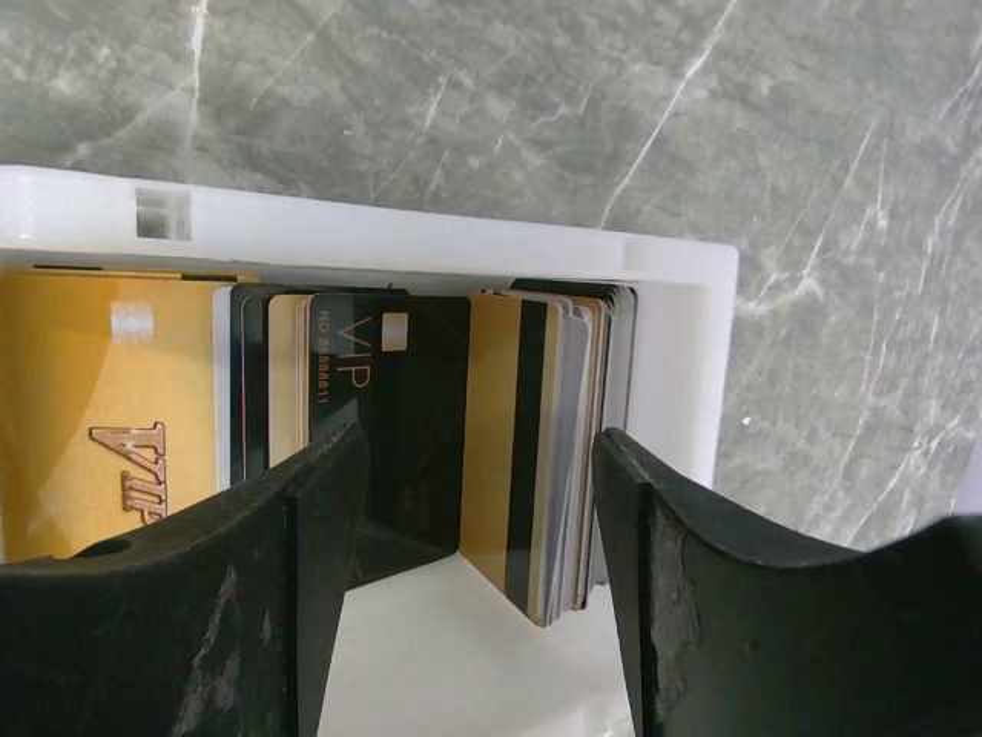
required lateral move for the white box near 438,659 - Left.
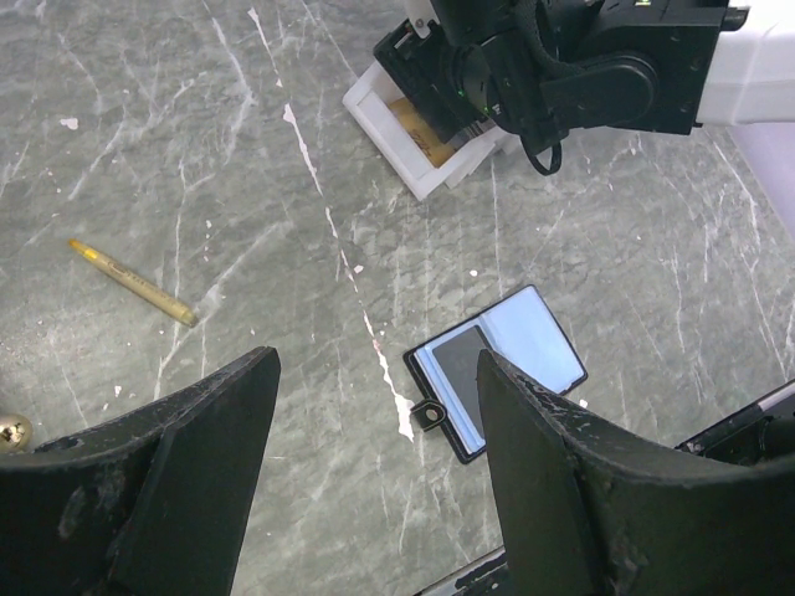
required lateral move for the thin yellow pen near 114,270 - Left.
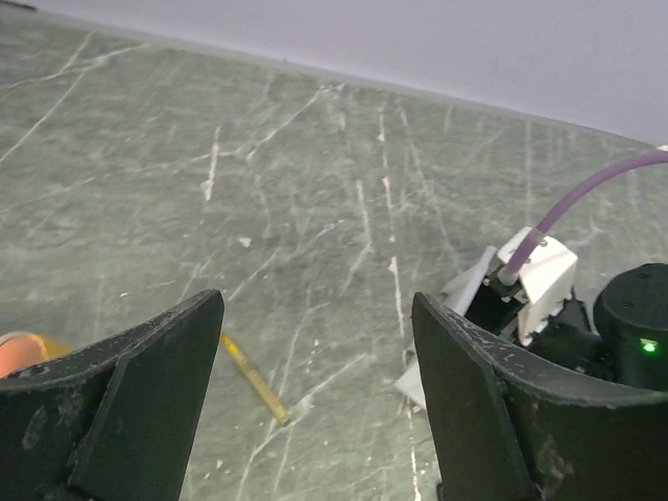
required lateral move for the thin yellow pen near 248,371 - Left.
